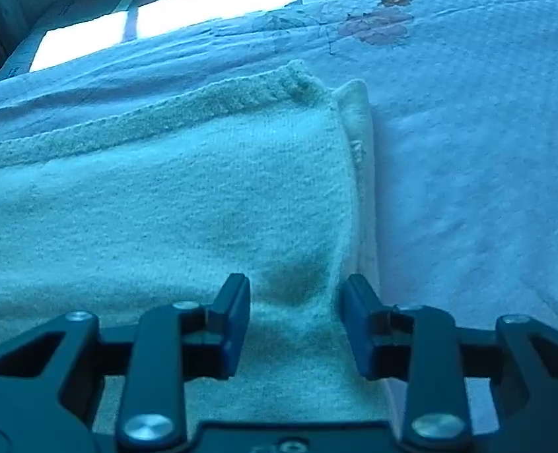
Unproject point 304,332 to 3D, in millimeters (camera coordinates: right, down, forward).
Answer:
(8, 34, 158)

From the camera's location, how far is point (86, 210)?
0.252m

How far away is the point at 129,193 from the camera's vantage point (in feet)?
0.835

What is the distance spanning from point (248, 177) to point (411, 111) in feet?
0.344

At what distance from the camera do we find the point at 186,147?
0.879 ft

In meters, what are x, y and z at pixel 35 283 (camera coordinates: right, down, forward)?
(-0.117, 0.030, 0.218)

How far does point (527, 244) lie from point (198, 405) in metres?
0.145

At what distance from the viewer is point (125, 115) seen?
310 mm

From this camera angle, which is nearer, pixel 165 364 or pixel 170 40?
pixel 165 364

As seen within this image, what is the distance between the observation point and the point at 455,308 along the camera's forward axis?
18.0 cm

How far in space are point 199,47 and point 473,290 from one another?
0.297 metres

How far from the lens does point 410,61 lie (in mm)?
307

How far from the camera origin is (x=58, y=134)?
317 millimetres

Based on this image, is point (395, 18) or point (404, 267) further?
point (395, 18)

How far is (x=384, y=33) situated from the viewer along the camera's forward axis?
13.25 inches

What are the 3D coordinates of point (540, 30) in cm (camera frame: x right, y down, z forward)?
(19.1, -14.0, 30.3)

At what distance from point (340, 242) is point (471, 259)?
0.182 feet

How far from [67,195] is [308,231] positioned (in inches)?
5.76

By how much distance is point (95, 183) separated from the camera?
0.266m

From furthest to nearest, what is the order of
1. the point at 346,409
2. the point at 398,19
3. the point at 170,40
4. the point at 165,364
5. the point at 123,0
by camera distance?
the point at 123,0, the point at 170,40, the point at 398,19, the point at 346,409, the point at 165,364

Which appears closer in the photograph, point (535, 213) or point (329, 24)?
point (535, 213)

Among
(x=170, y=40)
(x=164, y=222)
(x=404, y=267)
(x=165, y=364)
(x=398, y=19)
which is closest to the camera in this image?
(x=165, y=364)

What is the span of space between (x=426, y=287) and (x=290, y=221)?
2.54 inches
